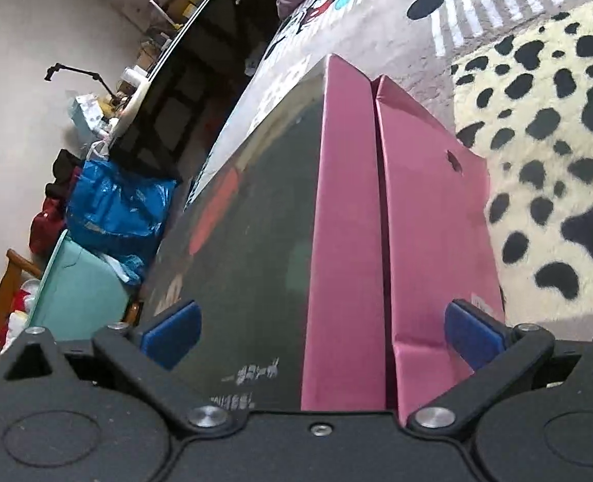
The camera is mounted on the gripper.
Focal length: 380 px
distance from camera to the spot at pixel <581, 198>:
0.182m.
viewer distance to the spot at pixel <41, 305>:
0.946m.
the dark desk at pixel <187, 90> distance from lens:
1.903m.
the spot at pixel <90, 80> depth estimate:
1.526m.
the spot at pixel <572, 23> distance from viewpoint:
0.220m.
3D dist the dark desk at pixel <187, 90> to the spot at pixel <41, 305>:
1.396m.
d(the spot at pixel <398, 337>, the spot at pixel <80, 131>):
1.705m.
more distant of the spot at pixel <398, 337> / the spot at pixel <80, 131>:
The spot at pixel <80, 131>.
